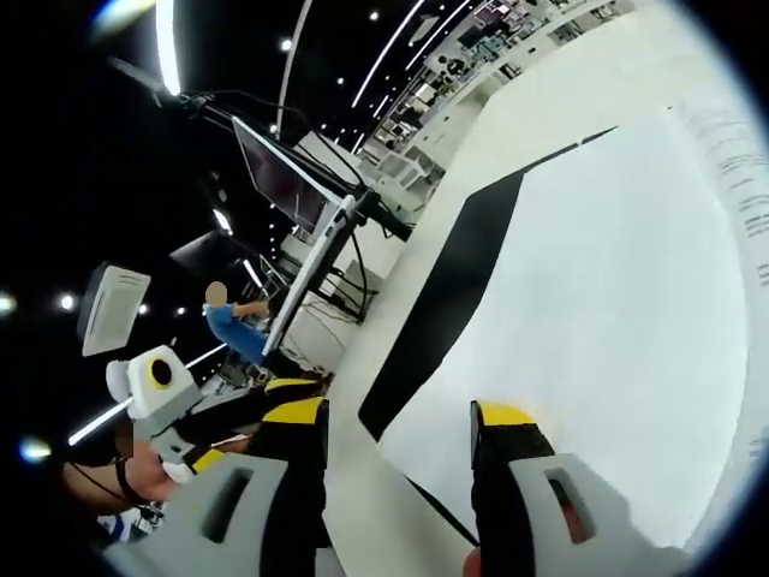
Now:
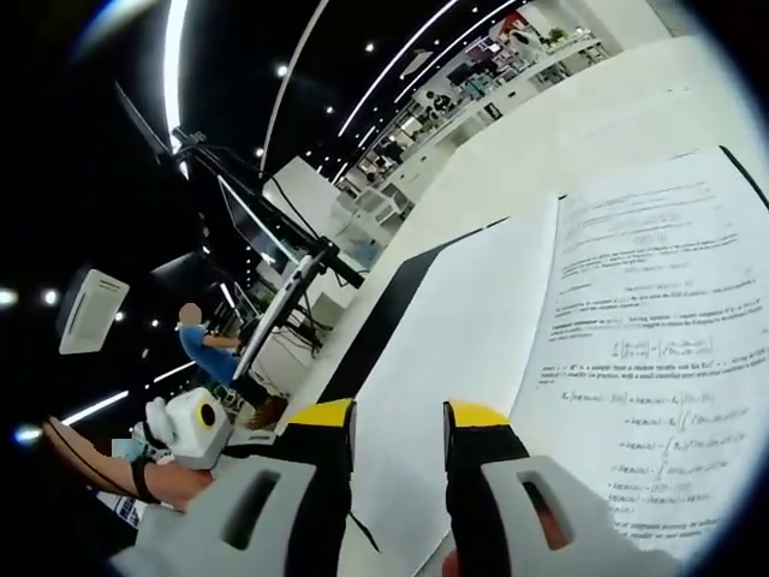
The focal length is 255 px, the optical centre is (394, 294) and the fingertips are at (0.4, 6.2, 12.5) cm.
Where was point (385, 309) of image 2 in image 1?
[462, 247]
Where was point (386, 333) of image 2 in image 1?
[477, 272]
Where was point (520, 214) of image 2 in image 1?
[627, 124]
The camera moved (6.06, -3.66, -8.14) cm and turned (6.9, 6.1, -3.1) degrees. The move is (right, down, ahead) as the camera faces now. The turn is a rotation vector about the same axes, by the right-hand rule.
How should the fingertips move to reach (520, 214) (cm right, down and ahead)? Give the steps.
Match in image 1: (627, 124)
Lens distortion: too large to triangulate
Depth by eye: about 22.8 cm
Right of the camera: about 12.9 cm
Down from the camera: about -8.2 cm
From the fingertips = (right, down, depth) - fingertips = (12.9, -8.2, 22.8) - (0.4, 6.2, 12.5) = (12.5, -14.4, 10.3) cm
Between the fingers? no
